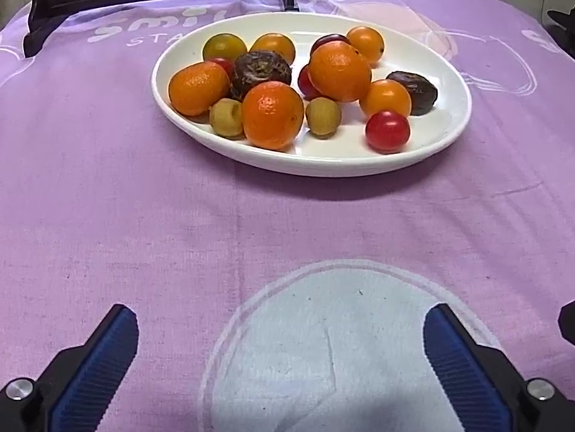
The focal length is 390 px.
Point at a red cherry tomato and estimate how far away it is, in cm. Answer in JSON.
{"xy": [388, 130], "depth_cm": 24.3}
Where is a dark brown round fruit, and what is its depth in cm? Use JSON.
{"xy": [423, 93], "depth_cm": 28.1}
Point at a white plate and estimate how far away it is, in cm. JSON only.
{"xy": [409, 57], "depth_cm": 34.2}
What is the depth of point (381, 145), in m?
0.248
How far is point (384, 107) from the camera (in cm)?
25.9
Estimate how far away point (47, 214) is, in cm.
21.9
